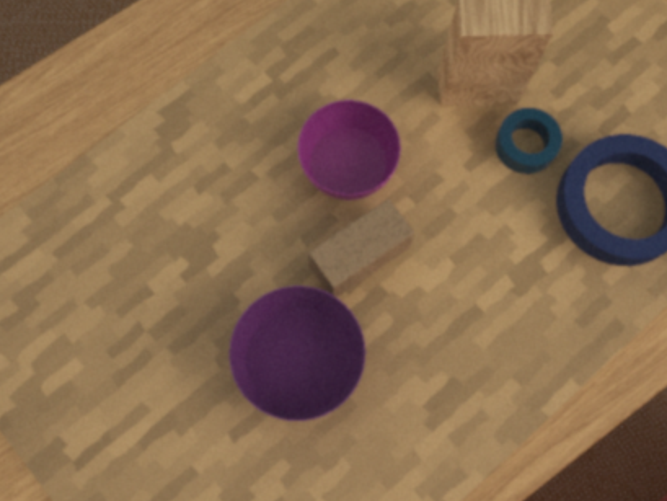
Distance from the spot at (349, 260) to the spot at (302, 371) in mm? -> 98
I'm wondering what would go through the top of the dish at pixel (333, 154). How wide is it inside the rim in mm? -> 83
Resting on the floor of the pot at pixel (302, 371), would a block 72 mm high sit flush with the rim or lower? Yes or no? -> no
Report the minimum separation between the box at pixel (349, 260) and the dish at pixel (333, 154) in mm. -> 15
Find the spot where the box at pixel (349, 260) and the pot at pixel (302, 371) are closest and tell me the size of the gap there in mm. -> 6
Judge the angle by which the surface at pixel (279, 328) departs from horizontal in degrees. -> 0
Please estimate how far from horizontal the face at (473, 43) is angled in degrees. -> 89
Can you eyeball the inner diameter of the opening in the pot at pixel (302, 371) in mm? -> 101
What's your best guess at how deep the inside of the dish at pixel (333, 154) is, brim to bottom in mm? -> 32
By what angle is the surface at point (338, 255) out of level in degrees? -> 0
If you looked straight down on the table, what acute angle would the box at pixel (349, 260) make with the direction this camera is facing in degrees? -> 54
